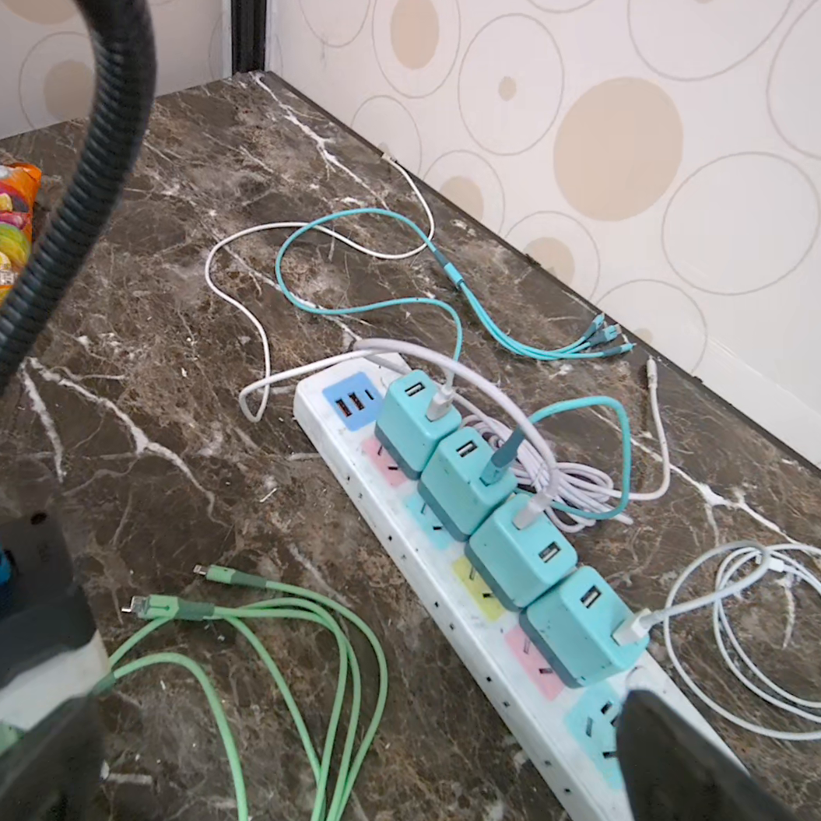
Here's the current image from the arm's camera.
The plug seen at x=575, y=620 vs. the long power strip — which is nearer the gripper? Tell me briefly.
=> It would be the plug.
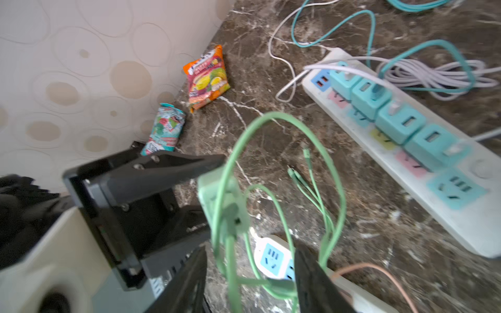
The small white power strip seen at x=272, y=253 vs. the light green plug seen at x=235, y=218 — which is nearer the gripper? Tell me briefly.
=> It would be the light green plug.
